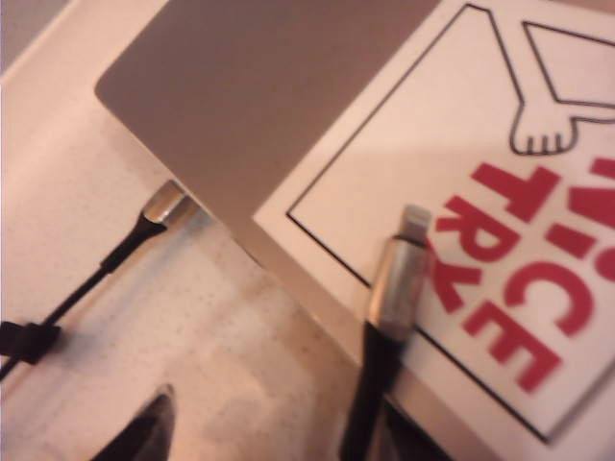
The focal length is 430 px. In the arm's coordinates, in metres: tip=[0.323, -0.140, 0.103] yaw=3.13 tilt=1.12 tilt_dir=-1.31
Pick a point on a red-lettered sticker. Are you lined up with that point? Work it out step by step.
Red-lettered sticker: at (480, 241)
Going straight down, the gripper lands at: (327, 423)
Error right in the picture ≈ 0.048 m
Error up in the picture ≈ 0.033 m
Picture right, in the arm's axes = (cos(yaw), sin(yaw)) = (cos(3.13), sin(3.13)) = (-1.000, 0.012)
Picture up, in the arm's axes = (-sin(yaw), cos(yaw)) = (-0.012, -1.000)
Move = error right · picture right + error up · picture up = 0.048 · (-1.000, 0.012) + 0.033 · (-0.012, -1.000) = (-0.048, -0.032) m
Goal = tip + move = (0.323, -0.140) + (-0.048, -0.032) = (0.275, -0.172) m
Distance to move = √((-0.048)² + (-0.032)²) = 0.058 m
Lined up (within 0.02 m)? 0.058 ≥ 0.02, so no
